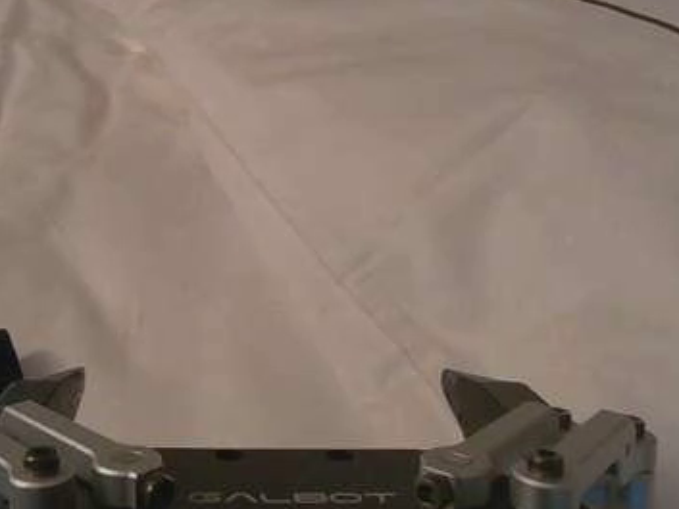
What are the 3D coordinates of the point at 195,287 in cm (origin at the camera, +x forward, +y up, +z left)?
(34.1, -1.5, 6.6)

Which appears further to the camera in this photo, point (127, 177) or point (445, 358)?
point (127, 177)

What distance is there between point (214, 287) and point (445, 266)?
11.3 cm

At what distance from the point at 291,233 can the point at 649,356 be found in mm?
160

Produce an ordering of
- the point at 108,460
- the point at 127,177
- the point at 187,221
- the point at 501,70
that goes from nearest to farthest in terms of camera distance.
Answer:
the point at 108,460
the point at 501,70
the point at 187,221
the point at 127,177

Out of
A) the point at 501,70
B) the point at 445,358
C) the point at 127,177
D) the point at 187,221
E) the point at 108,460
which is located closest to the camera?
the point at 108,460

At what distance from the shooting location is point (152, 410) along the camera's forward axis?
283 mm

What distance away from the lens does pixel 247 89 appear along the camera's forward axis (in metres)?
0.40

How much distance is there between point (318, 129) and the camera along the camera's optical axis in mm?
355

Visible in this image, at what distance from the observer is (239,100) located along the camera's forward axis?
1.310 ft

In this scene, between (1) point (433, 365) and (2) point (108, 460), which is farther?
(1) point (433, 365)

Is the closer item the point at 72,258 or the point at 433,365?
the point at 433,365

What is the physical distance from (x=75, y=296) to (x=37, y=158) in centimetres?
16.9

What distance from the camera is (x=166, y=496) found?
0.12m

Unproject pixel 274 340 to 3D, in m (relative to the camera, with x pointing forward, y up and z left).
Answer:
(0.306, -0.035, 0.027)

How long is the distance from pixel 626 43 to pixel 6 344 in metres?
0.29

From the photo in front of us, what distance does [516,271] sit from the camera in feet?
0.86

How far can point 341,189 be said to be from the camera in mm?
327

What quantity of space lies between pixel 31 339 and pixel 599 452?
25.2 centimetres

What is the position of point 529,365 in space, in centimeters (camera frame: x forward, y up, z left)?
(24.2, -3.4, -5.7)

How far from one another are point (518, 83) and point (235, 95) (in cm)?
15.3

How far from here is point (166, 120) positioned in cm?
51.8

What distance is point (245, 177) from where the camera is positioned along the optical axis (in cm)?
38.2
